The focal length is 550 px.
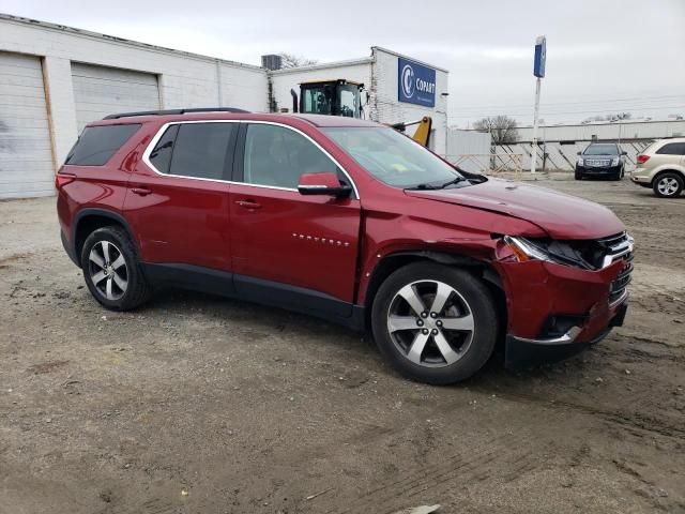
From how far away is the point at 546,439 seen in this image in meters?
3.05

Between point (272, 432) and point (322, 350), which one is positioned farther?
point (322, 350)

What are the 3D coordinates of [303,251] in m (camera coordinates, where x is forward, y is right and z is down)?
(3.99, -0.28, -0.04)

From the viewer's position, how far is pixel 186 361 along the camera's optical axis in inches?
162

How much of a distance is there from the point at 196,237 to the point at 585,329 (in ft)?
9.81

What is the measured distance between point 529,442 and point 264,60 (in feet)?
91.1

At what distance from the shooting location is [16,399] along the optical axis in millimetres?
3518

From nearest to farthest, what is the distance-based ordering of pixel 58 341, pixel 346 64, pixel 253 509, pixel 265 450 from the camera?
pixel 253 509 < pixel 265 450 < pixel 58 341 < pixel 346 64

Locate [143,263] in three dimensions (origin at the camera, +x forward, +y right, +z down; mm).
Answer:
(4934, -1771, 62)

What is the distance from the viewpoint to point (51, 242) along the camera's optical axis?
8.91 m

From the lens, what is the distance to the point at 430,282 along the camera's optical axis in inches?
139

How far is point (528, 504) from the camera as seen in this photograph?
251 centimetres

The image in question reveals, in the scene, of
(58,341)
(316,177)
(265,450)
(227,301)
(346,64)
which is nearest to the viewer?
(265,450)

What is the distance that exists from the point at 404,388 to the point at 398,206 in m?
1.20

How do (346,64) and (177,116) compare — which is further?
(346,64)

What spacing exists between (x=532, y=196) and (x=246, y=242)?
6.97 feet

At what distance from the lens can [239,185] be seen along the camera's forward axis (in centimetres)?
431

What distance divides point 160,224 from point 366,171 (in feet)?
6.40

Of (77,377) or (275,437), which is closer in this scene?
(275,437)

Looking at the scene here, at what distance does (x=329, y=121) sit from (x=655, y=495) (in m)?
3.28

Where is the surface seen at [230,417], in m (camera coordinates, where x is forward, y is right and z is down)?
(3.30, -0.67, 0.95)

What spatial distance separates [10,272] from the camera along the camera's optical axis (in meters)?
6.83

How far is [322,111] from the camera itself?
18.5 metres
